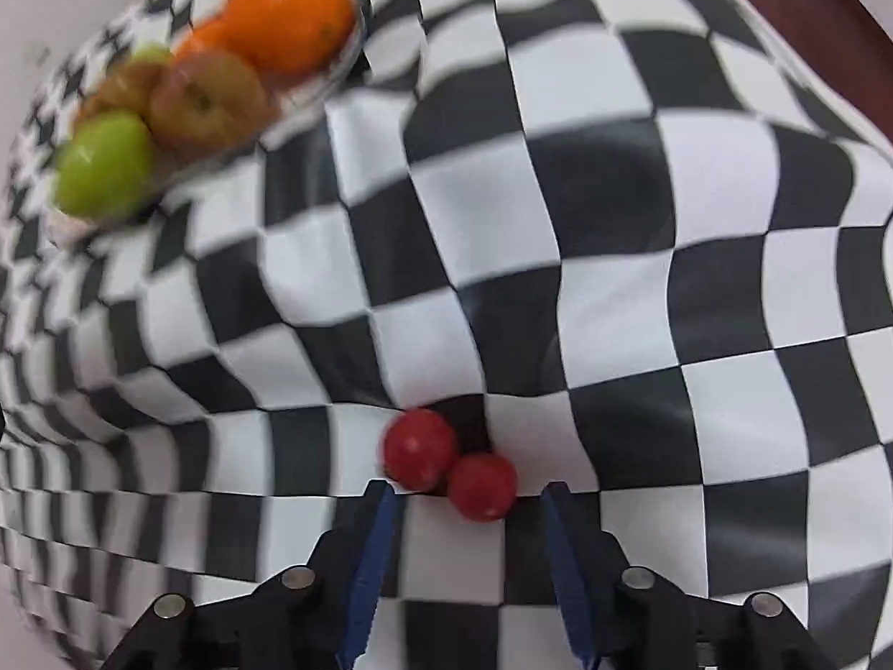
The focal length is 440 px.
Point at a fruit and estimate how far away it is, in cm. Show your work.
Location: (419, 444)
Edges: (388, 427), (447, 470)
Size in the image = √((447 - 388)² + (470 - 427)²) = 73 px
Physical size ≈ 2.7 cm
Depth = focal length × physical size / size in the image = 440 × 2.7 / 73 = 16.3 cm
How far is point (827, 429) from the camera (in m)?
0.11
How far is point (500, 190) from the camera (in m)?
0.12
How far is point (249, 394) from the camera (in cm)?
19.0
